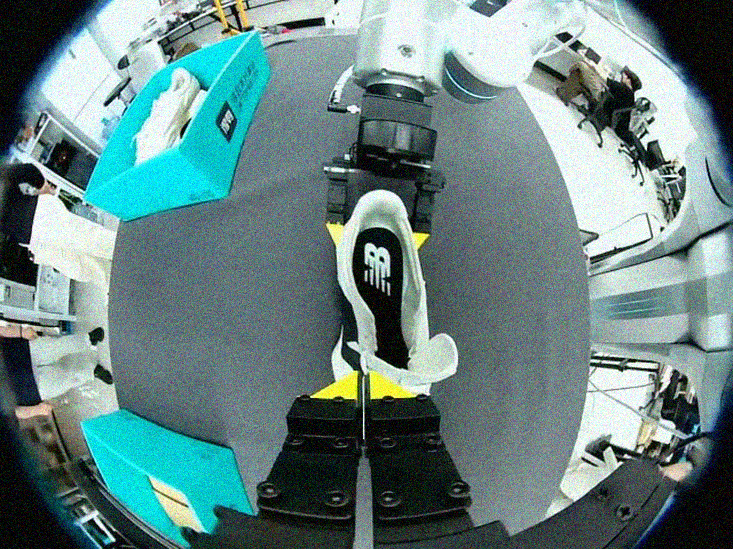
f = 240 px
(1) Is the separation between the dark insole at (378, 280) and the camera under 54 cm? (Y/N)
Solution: Y
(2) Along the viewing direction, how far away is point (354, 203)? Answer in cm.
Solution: 32.8
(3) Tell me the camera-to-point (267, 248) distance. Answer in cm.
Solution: 31.3
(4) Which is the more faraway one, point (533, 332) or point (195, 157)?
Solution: point (533, 332)
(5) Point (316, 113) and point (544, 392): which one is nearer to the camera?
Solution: point (544, 392)
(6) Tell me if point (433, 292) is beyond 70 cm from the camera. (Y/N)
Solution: N
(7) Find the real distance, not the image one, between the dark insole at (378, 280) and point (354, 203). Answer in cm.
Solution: 12.6
